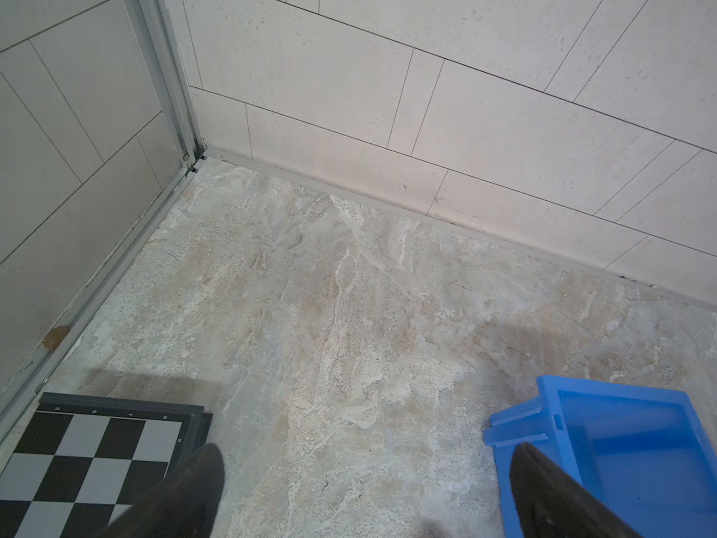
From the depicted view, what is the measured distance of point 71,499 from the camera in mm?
216

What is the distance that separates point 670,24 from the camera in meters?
0.269

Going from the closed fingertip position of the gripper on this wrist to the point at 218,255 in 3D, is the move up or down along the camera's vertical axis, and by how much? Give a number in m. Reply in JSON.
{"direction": "up", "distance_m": 0.068}

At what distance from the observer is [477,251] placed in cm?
44.5

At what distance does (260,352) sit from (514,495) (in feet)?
0.907

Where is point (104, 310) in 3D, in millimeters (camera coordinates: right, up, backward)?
(-261, -40, -321)

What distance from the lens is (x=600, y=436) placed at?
31.6cm

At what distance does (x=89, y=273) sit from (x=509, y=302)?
53.5cm

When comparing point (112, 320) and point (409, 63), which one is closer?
point (112, 320)

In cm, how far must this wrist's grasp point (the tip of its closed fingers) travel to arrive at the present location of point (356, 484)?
22.3

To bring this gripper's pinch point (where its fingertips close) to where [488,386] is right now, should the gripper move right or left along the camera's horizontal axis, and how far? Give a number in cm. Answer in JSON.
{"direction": "right", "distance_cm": 14.6}

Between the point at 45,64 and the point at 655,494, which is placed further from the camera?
the point at 45,64

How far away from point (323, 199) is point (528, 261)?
0.325m

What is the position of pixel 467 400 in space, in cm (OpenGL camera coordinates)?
(12.2, -13.8, -32.8)

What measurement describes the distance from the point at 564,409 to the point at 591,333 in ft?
0.580

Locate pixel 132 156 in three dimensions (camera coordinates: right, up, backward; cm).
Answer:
(-28.8, 13.4, -40.3)

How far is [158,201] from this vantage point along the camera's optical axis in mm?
445

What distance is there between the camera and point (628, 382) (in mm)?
372

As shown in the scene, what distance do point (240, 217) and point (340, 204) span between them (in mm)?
137

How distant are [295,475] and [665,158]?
0.529 m

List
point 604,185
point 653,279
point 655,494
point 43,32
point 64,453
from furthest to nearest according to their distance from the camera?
1. point 653,279
2. point 604,185
3. point 43,32
4. point 655,494
5. point 64,453

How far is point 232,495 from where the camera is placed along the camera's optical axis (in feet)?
0.842

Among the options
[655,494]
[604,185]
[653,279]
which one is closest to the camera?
[655,494]

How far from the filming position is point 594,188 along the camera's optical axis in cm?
39.9

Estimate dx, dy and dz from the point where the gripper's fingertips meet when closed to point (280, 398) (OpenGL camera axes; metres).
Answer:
(-0.081, -0.068, -0.207)

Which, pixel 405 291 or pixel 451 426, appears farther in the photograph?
pixel 405 291

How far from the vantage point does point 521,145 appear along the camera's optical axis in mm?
381
